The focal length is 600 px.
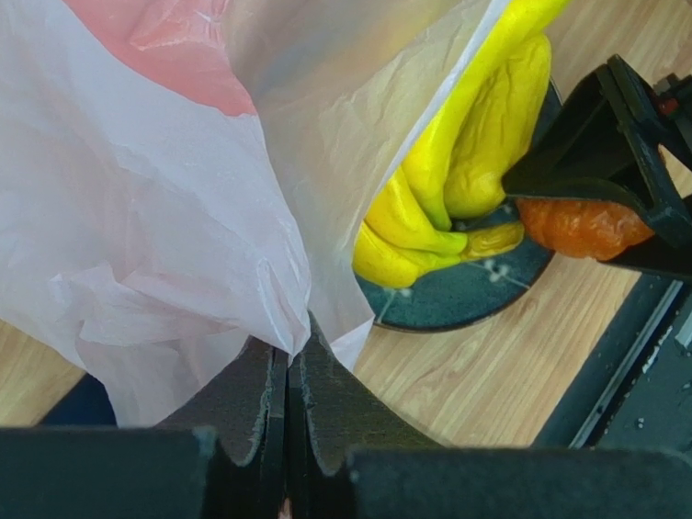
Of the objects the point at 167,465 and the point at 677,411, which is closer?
the point at 167,465

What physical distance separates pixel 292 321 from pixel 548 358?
333mm

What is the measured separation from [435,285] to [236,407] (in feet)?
0.950

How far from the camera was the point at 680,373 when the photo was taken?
44.1 cm

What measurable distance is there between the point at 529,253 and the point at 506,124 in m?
0.085

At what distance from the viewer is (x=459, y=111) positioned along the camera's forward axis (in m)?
0.312

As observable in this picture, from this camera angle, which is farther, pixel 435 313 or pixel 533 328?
pixel 533 328

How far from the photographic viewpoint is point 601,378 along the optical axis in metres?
0.435

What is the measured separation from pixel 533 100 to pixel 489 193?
5.9cm

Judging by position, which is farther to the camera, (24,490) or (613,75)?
(613,75)

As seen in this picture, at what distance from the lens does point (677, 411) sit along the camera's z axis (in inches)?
17.22

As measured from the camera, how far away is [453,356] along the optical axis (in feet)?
1.276

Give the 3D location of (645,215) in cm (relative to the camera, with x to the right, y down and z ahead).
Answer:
(11.4, -1.7, 23.9)

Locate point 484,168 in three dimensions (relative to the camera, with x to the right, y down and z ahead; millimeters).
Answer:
(78, -52, 346)

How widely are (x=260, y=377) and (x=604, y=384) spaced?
1.288 feet

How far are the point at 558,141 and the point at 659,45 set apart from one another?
0.214 meters

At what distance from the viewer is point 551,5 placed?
326mm

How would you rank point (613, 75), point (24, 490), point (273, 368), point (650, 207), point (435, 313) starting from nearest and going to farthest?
point (24, 490)
point (273, 368)
point (650, 207)
point (613, 75)
point (435, 313)

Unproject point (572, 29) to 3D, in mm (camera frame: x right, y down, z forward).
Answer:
(160, -163, 435)

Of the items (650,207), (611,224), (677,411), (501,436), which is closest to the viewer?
(650,207)

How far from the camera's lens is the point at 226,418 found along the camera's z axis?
0.269 feet

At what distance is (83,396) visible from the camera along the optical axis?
1.020 ft

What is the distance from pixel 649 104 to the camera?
0.276 metres
